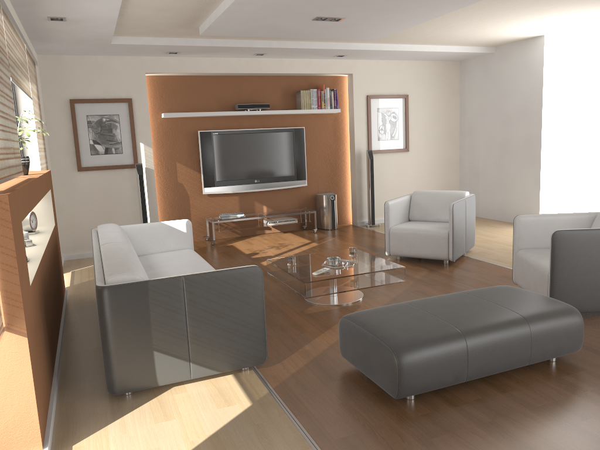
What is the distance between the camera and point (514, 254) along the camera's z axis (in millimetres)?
4399

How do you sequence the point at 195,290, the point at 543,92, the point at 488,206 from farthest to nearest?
the point at 488,206 > the point at 543,92 > the point at 195,290

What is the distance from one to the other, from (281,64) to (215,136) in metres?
1.37

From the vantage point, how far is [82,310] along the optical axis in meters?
4.48

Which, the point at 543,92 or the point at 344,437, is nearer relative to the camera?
the point at 344,437

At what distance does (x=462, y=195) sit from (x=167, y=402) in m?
4.17

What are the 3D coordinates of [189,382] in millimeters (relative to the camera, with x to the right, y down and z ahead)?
(-645, 919, 3035)

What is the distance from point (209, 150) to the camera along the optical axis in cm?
726

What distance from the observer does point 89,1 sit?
4.07 metres

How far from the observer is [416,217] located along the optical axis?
6.08 metres

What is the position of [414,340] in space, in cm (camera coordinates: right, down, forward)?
(58, 59, 265)

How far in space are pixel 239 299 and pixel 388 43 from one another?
5.17m

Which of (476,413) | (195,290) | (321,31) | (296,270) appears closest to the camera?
(476,413)

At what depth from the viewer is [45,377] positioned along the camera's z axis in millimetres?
2685

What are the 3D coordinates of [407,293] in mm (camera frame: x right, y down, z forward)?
(937, 600, 4529)

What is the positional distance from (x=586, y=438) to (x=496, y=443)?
0.40m

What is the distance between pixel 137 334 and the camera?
280 cm

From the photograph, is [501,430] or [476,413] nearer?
[501,430]

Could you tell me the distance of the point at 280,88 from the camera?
7.63 m

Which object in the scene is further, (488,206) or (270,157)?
(488,206)

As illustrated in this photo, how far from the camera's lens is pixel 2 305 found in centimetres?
217

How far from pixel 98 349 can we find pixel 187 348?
1.04 meters

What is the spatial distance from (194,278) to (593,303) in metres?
2.81
